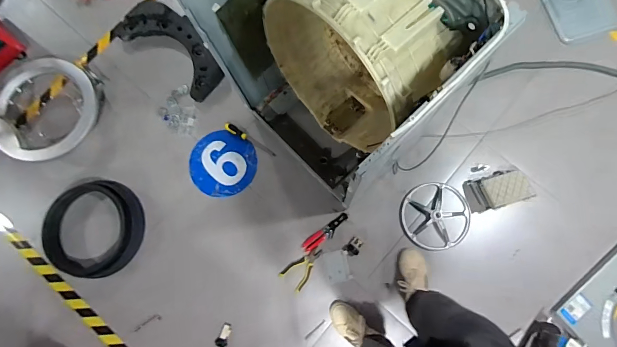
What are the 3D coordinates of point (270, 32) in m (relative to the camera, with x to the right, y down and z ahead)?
(-0.118, -0.452, 1.134)

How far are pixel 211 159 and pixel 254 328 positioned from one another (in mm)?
703

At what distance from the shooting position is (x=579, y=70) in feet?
4.626

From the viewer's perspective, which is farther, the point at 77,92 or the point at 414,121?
the point at 77,92

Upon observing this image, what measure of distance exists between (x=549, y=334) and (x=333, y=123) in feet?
2.941

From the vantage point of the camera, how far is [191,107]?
1.557 meters

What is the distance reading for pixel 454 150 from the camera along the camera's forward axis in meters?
1.409

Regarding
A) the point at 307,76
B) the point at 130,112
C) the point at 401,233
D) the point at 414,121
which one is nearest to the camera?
the point at 414,121

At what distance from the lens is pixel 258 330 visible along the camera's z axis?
1.403m

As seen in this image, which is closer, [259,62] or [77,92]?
[259,62]

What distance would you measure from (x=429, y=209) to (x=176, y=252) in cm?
102.7

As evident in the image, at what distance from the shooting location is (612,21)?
55.92 inches

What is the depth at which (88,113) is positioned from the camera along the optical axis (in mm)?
1521

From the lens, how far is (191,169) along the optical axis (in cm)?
150.8

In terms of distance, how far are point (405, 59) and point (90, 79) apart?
130.4 cm

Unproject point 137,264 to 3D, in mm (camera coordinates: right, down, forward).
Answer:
(-673, 358, 1450)

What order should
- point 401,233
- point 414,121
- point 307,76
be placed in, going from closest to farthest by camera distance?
point 414,121 < point 307,76 < point 401,233

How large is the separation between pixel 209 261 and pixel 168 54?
0.896 metres

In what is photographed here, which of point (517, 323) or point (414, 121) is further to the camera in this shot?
point (517, 323)

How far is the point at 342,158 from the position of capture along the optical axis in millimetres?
1435

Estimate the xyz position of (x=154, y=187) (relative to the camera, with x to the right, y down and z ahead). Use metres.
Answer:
(-0.627, 0.056, 1.496)

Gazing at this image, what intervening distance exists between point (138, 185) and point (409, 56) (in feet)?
3.938

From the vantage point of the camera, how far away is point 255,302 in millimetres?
1422
